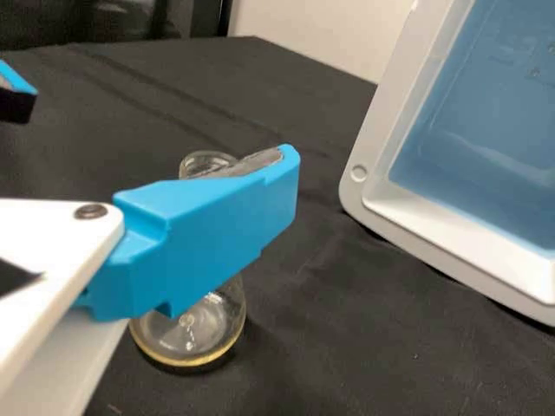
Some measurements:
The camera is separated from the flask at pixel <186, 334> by 249 mm.
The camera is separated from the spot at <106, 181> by 394 mm.
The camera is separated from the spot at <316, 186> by 482 mm.
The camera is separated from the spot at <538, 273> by 384 mm.
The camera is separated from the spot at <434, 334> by 324 mm.
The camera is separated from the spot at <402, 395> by 270 mm.
